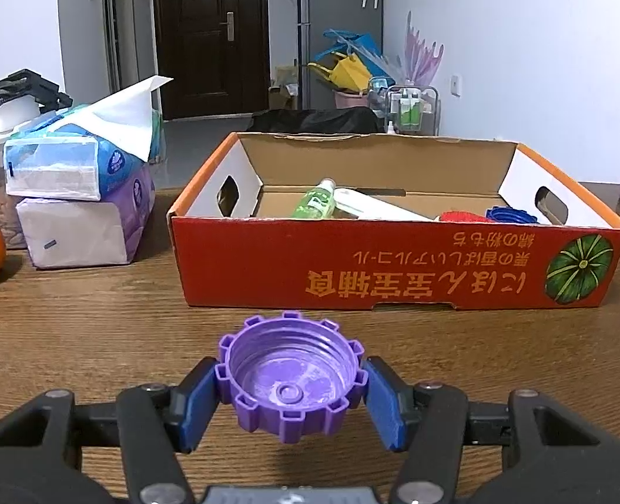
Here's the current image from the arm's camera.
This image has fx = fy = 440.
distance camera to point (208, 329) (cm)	28.3
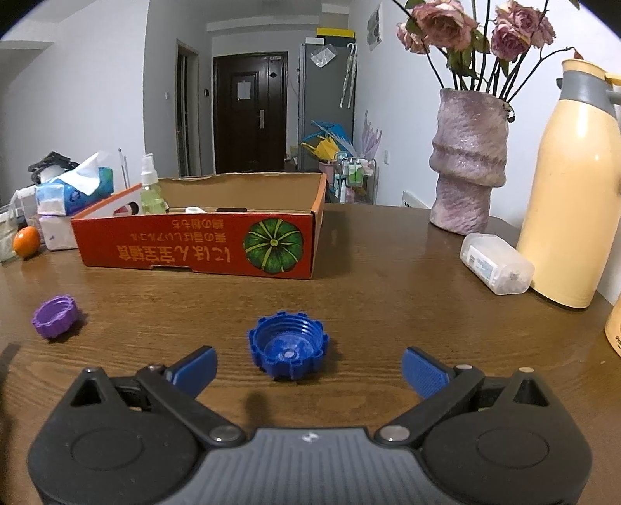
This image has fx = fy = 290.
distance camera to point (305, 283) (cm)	29.0
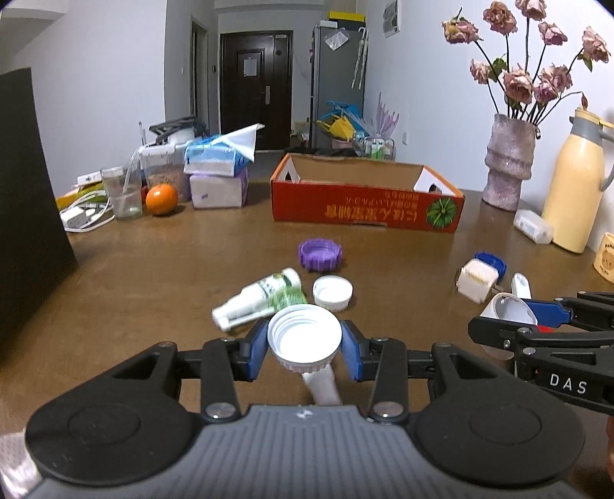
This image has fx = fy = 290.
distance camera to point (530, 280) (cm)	34.3
